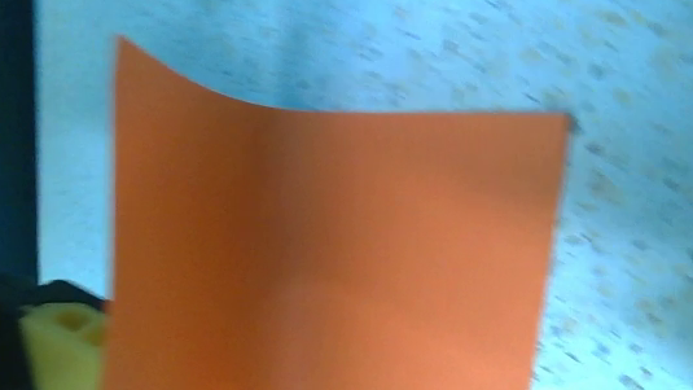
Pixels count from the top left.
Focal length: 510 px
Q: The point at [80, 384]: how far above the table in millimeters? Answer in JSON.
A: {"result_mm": 78}
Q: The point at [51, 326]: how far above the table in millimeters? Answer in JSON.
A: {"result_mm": 84}
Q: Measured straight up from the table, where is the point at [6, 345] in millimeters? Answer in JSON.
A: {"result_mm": 95}
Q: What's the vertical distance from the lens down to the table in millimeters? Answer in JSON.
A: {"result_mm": 118}
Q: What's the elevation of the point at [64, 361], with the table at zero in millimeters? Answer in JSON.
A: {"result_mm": 82}
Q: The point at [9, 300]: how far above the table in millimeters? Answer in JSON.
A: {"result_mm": 93}
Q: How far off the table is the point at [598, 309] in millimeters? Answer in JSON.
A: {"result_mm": 0}
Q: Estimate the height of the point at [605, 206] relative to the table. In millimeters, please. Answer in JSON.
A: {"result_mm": 0}
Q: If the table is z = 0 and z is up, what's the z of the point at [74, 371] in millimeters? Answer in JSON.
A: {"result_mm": 79}
